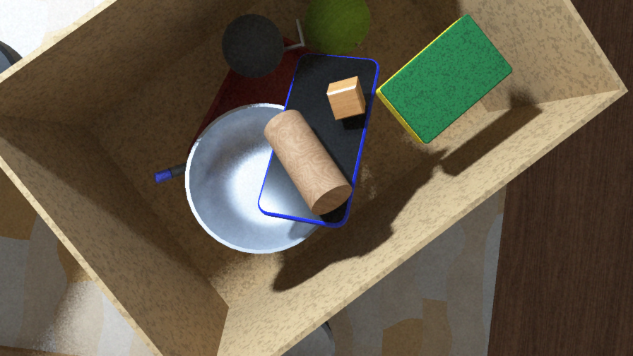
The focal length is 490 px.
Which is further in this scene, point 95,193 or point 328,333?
point 328,333

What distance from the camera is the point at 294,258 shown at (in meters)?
0.56

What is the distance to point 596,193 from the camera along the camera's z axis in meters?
1.30

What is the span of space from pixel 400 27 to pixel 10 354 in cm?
55.6

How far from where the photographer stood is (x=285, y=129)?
1.223 feet

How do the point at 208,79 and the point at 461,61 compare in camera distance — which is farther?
the point at 208,79

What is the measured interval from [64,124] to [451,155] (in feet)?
1.25

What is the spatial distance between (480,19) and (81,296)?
0.50 metres

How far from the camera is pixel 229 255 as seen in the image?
21.77 inches

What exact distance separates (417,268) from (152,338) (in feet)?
1.09

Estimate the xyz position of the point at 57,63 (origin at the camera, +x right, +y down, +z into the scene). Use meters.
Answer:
(-0.182, -0.080, 0.347)

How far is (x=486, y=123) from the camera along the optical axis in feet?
1.73

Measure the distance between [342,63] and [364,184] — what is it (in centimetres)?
17.6

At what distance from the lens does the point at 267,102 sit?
19.74 inches

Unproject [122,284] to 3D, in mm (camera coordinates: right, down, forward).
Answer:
(-139, 76, 353)

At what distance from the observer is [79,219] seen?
0.36 meters

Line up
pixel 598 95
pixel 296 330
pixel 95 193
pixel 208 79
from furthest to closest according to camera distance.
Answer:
pixel 208 79, pixel 95 193, pixel 598 95, pixel 296 330

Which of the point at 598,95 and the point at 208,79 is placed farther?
the point at 208,79

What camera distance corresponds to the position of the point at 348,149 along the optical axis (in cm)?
39.7

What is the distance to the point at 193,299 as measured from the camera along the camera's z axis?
0.47 metres

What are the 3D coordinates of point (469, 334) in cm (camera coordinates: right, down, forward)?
(18.3, 18.7, 58.9)

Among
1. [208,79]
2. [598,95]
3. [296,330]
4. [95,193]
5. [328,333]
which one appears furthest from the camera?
[208,79]

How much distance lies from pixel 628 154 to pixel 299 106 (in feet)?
4.00
